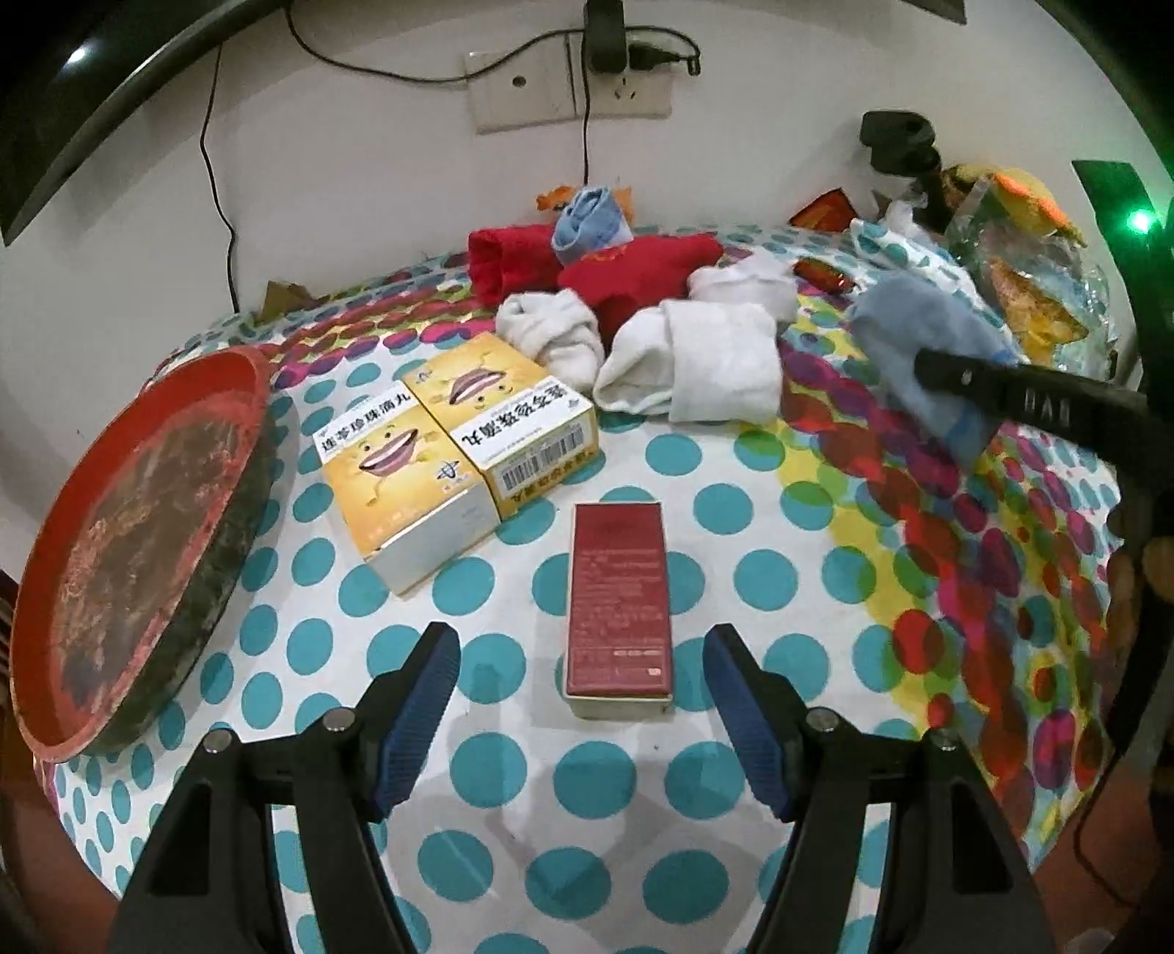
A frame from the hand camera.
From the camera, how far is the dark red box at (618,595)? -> 0.121 m
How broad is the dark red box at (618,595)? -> 0.028 m
